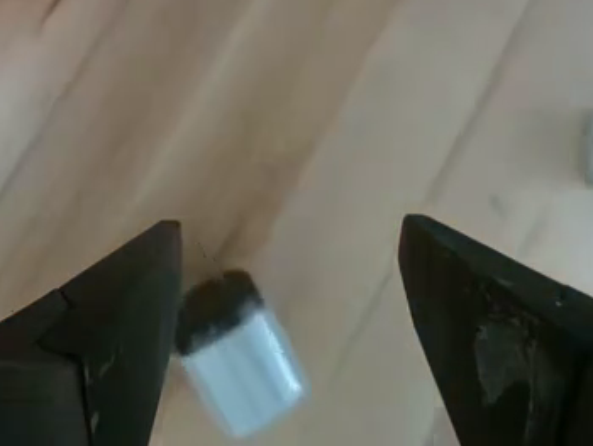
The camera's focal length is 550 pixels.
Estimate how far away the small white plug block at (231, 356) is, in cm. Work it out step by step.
Physical size ≈ 2.8 cm
Endpoints: (188, 378), (284, 330)
Apparent size = √((284 - 188)² + (378 - 330)²) = 107 px
Depth = focal length × physical size / apparent size = 550 × 2.8 / 107 = 14.4 cm
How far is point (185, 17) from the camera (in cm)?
17.2
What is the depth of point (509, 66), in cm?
20.1
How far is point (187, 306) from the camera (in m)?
0.16
